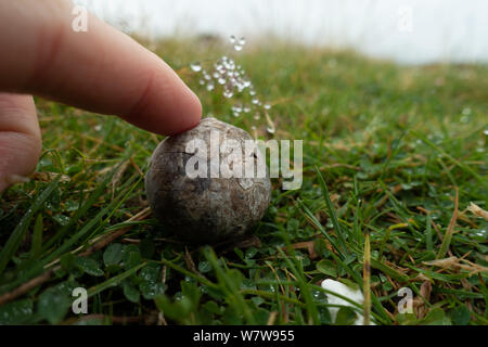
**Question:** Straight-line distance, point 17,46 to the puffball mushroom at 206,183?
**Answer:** 2.1in

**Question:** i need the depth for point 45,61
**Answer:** 3.5in

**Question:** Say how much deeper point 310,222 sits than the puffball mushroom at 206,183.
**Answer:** 0.9in

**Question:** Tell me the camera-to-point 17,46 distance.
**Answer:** 3.3in

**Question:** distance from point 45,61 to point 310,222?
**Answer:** 3.5in

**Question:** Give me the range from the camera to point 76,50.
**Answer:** 3.6in

